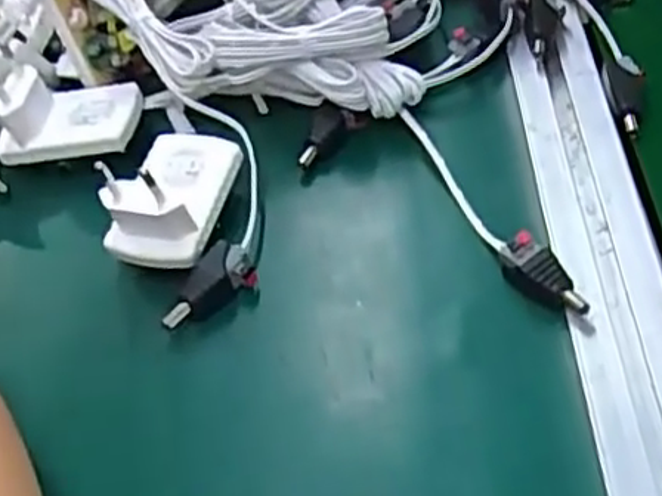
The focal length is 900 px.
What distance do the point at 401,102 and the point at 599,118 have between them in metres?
0.089

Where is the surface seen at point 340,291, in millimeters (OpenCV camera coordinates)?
(4, 16, 350)

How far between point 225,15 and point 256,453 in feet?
0.705

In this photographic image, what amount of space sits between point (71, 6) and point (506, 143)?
206mm

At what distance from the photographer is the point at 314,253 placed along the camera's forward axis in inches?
14.45

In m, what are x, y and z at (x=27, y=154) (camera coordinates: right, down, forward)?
(-0.131, -0.042, 0.407)

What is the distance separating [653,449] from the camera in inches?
11.54

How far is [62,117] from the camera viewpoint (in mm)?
413

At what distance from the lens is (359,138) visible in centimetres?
40.5

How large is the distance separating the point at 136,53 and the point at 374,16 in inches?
4.65

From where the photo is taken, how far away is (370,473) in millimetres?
301

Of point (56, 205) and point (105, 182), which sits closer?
point (105, 182)

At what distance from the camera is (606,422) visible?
298 mm

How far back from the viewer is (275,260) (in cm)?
36.9

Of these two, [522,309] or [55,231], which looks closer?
[522,309]

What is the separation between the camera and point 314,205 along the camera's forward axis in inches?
15.17

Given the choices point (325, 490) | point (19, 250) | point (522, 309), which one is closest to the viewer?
point (325, 490)

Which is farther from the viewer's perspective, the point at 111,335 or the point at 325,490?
the point at 111,335

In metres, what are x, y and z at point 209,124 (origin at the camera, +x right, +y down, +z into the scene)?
(-0.051, -0.053, 0.388)

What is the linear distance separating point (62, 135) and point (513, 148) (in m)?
0.196

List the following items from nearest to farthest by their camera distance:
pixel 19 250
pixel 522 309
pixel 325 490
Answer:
pixel 325 490, pixel 522 309, pixel 19 250

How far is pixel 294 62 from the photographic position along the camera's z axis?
392 millimetres

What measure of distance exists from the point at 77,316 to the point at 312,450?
0.115 m
